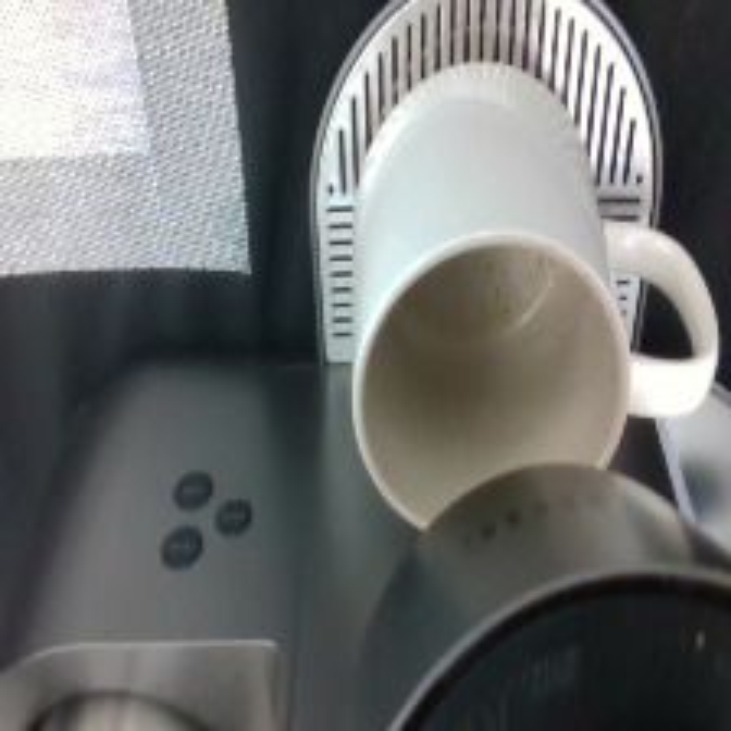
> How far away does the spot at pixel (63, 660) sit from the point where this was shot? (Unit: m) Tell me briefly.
About 0.301m from the camera.
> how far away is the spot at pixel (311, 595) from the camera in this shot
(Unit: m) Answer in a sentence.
I'd estimate 0.306m.
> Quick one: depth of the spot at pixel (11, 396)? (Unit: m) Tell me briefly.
Close to 0.424m.
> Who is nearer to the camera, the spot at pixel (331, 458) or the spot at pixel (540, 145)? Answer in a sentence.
The closer one is the spot at pixel (540, 145).
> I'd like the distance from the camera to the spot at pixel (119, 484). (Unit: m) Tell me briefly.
Approximately 0.346m.
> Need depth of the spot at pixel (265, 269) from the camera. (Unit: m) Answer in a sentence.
That's 0.386m.
